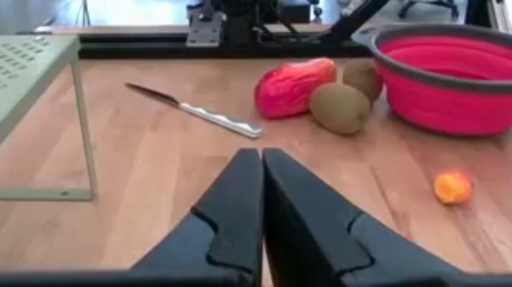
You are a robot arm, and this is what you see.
Is 19 cm more than the distance from the fingertips to the orange toy fruit @ column 451, row 183? Write 1 for yes and 0 for no.

0

